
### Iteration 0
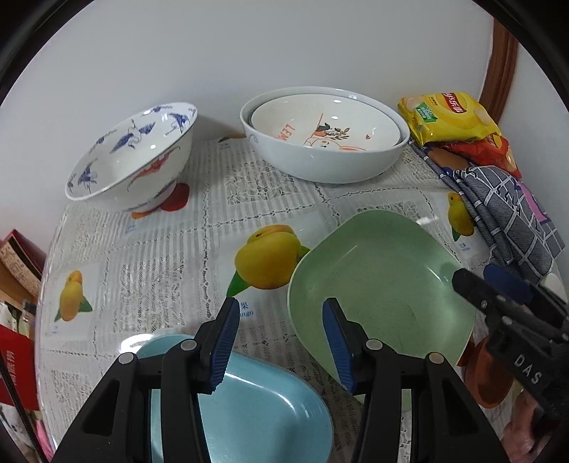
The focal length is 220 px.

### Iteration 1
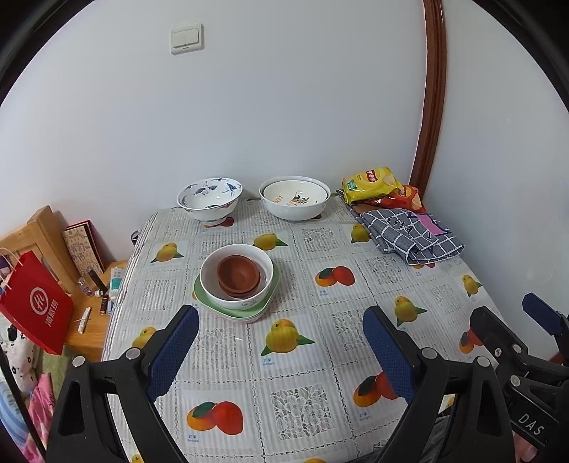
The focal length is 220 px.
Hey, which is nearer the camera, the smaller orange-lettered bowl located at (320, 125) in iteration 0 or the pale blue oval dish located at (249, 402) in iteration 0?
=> The pale blue oval dish.
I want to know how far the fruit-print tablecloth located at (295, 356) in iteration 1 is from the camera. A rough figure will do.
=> About 31 centimetres.
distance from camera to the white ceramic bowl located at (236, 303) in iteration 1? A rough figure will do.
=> About 31 centimetres.
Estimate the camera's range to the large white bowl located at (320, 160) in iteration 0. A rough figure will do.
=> About 17 centimetres.
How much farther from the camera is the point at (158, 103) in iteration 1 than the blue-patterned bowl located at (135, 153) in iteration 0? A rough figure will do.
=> 19 centimetres.
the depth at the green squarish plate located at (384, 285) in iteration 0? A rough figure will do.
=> About 17 centimetres.
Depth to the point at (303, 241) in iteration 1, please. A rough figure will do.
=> About 52 centimetres.
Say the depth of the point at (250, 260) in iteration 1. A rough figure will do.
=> About 38 centimetres.
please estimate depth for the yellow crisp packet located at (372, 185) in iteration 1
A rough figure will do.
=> About 59 centimetres.
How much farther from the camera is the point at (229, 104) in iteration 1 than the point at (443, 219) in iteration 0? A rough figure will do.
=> 29 centimetres.
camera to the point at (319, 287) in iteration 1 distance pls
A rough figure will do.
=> About 42 centimetres.
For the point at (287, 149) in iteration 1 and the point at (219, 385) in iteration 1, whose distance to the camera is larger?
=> The point at (287, 149) in iteration 1.
